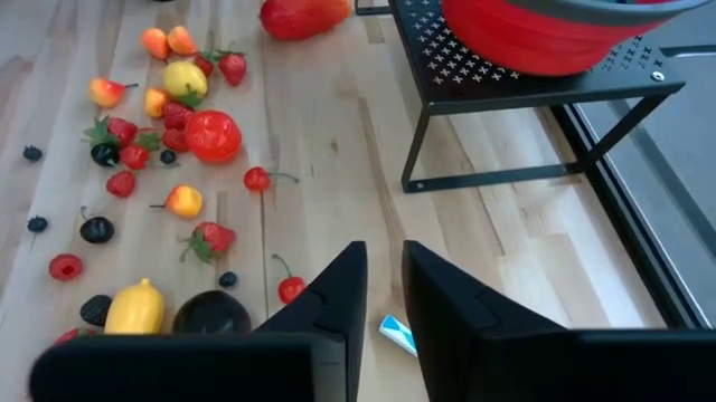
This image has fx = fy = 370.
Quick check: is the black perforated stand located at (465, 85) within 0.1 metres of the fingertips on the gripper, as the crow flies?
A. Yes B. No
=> B.
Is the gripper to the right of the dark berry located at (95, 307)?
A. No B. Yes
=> B.
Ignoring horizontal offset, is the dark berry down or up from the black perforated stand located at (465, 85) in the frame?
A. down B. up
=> A.
